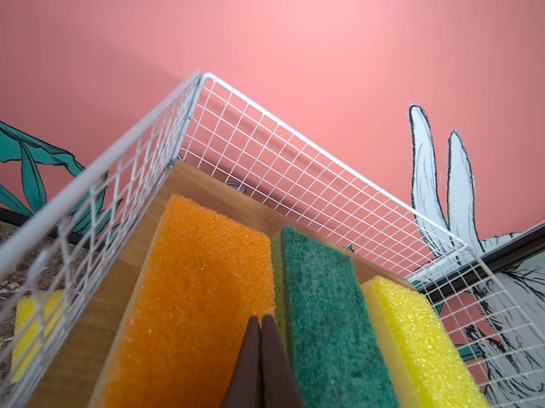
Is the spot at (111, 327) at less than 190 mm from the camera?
yes
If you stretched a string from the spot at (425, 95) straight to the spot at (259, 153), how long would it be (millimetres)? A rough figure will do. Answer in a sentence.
Between the spot at (425, 95) and the spot at (259, 153), the distance is 278 mm.
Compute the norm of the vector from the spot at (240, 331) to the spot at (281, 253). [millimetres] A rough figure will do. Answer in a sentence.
In the real scene, the spot at (240, 331) and the spot at (281, 253) are separated by 65 mm, point to point.
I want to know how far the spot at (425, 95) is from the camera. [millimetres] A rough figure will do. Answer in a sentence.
The spot at (425, 95) has a depth from the camera of 369 mm.
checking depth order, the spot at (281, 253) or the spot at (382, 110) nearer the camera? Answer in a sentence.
Comparing how far the spot at (281, 253) and the spot at (382, 110) are from the camera, the nearer is the spot at (281, 253).
